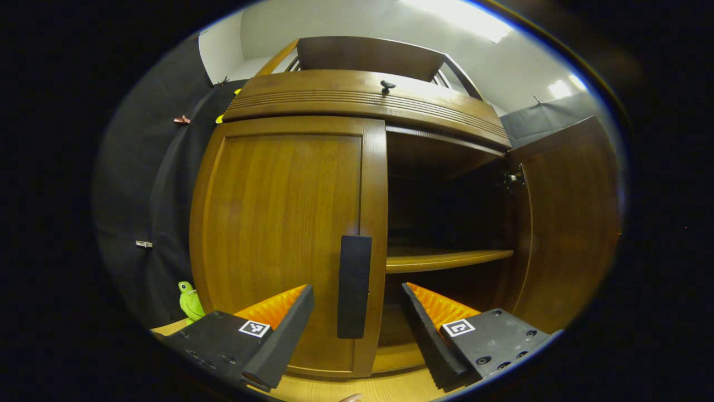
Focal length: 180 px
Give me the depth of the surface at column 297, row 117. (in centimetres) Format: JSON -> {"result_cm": 23.4}
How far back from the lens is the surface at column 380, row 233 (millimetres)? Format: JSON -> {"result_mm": 218}
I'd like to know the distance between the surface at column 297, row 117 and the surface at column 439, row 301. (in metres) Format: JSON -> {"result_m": 0.305}
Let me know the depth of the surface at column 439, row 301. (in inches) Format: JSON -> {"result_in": 3.9}
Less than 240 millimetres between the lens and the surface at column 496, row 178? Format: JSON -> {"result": false}
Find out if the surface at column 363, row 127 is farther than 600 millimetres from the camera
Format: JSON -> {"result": false}
